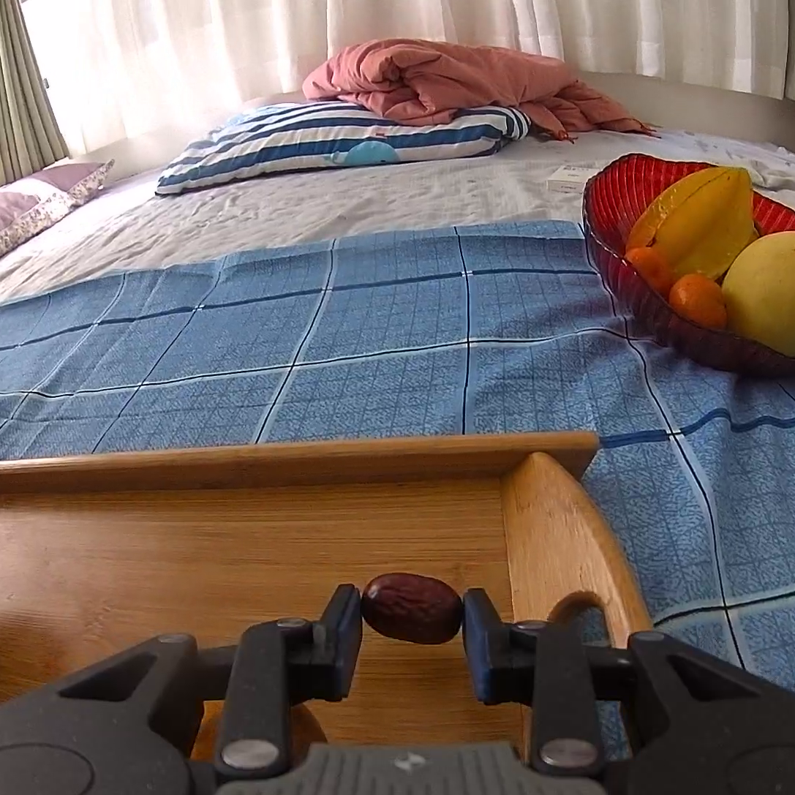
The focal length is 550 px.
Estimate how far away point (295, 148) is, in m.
0.84
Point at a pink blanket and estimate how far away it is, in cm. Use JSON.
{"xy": [456, 77], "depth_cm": 78.0}
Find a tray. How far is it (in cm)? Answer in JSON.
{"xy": [243, 542], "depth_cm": 21.7}
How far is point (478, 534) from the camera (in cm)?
21.1
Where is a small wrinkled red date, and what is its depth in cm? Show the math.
Position in the image: (413, 608)
Edge pixels: (406, 641), (418, 575)
Size in the image = √((418 − 406)² + (641 − 575)²) = 67 px
Real size ≈ 1.7 cm
Distance from the camera = focal length × real size / size in the image = 550 × 1.7 / 67 = 14.0 cm
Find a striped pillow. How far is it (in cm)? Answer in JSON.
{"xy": [346, 143], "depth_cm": 82.5}
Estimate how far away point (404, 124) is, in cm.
81.9
